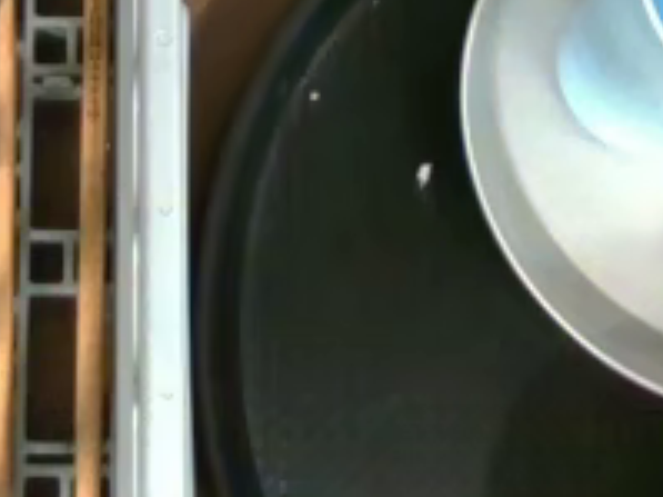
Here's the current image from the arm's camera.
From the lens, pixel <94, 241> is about 312 mm away.
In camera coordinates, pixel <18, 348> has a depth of 305 mm.
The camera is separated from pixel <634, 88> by 309 mm.
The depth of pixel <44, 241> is 314 mm.
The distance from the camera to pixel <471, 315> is 349 mm.
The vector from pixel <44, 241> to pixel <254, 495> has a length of 96 mm.
